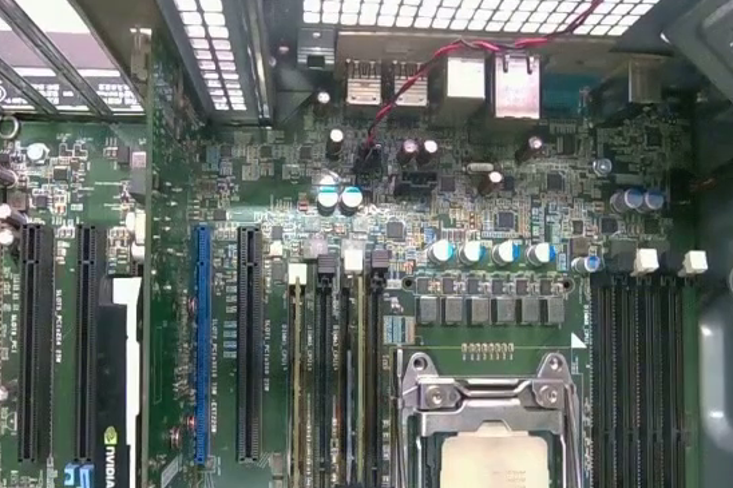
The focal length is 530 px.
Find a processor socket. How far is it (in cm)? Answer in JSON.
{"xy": [492, 467], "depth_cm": 20.6}
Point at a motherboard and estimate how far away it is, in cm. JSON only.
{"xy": [480, 179], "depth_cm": 21.7}
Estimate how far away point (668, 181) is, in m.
0.223
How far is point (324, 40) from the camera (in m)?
0.184
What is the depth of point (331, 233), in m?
0.213
